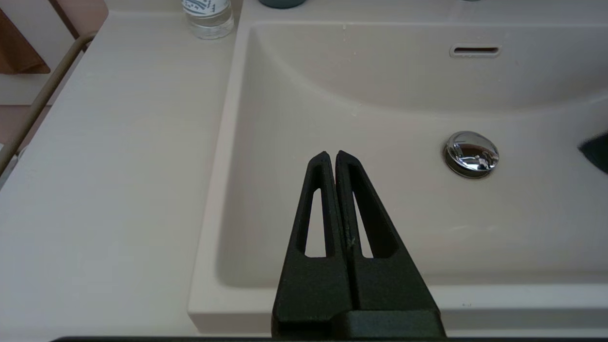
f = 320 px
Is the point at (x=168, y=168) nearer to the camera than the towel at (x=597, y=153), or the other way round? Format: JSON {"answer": "point at (x=168, y=168)"}
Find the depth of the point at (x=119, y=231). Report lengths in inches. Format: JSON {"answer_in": 13.0}
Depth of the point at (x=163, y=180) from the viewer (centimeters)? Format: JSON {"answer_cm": 36.0}
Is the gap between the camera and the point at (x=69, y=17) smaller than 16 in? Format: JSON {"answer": false}
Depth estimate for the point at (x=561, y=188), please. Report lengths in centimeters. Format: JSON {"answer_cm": 41.4}
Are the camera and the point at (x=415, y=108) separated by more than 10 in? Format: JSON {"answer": true}
